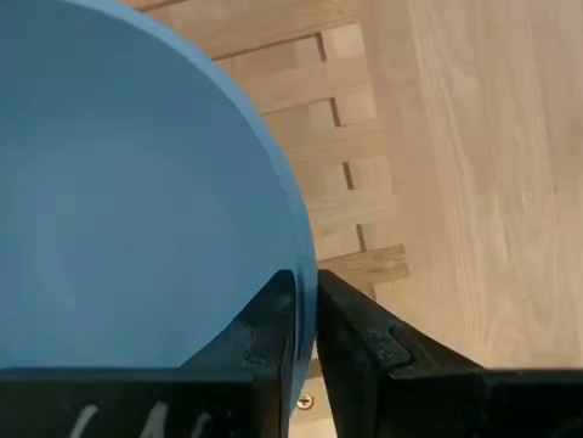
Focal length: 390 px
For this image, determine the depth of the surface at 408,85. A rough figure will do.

33 centimeters or so.

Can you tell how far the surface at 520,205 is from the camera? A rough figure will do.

Around 34 centimeters.

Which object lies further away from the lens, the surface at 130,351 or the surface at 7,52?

That would be the surface at 130,351.

